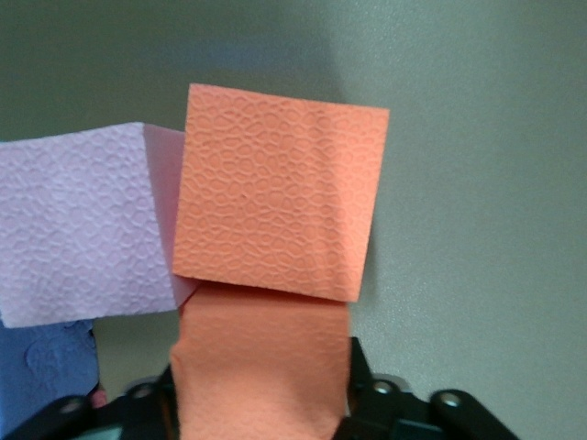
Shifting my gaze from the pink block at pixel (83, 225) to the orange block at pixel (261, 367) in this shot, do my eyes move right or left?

right

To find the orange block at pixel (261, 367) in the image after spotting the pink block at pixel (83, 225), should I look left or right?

right

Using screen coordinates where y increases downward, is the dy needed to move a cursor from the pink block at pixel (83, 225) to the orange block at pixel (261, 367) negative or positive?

positive

